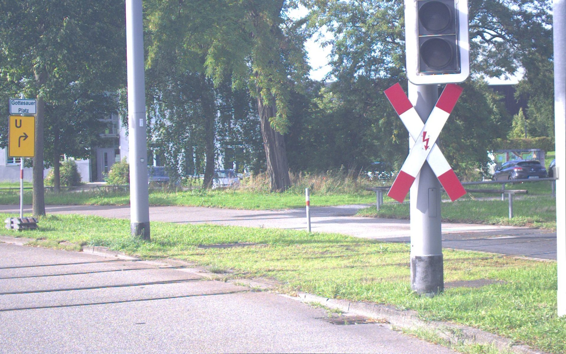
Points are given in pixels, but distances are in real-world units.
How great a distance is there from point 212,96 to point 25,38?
19285mm

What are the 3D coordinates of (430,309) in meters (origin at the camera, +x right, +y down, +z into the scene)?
(1.43, 1.29, 9.69)

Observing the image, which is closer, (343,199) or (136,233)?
(136,233)

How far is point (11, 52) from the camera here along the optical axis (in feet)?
73.3

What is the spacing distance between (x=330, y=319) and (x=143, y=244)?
8216mm

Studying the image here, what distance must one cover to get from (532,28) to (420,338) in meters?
31.3

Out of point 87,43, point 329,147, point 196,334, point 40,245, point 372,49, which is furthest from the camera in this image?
point 329,147

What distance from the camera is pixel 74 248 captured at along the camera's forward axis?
1844 cm

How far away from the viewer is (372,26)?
36855 millimetres

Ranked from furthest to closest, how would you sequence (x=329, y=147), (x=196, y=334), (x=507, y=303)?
(x=329, y=147)
(x=507, y=303)
(x=196, y=334)

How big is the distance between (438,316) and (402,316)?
0.34m

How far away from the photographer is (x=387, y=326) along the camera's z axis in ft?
31.7

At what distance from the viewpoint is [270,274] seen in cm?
1364

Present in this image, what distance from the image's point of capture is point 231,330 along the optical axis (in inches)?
369

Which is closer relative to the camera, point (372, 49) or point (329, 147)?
point (372, 49)

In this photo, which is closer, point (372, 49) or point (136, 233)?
point (136, 233)

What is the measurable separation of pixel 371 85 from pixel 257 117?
555cm

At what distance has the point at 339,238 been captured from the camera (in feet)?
61.9

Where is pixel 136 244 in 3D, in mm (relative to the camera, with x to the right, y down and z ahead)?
(-2501, 1216, 17494)

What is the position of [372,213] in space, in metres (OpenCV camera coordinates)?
(2.28, 1.00, 25.33)

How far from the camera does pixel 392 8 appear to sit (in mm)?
39221

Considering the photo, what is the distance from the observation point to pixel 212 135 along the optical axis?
132ft

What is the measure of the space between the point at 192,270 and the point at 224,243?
405 centimetres
